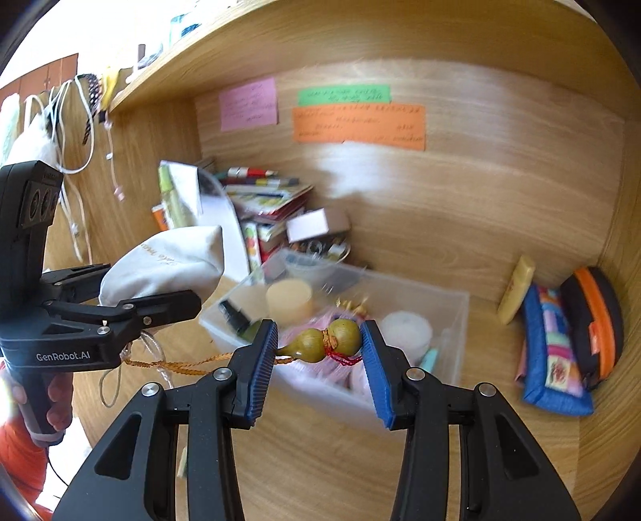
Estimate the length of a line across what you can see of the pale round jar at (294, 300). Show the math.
Physical span ≈ 5.1 cm
Endpoints: (267, 307), (313, 297)
Span in pixels = sqrt((313 - 267)^2 + (307 - 297)^2) = 47 px
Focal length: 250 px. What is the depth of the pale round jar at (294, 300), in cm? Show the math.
Distance from the camera = focal length * physical span / span in pixels = 250 * 5.1 / 47 = 27.1 cm
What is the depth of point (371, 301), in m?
0.311
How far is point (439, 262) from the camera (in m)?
0.348
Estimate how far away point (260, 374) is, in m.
0.080
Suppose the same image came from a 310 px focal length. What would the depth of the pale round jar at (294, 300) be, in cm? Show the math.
Distance from the camera = focal length * physical span / span in pixels = 310 * 5.1 / 47 = 33.6 cm
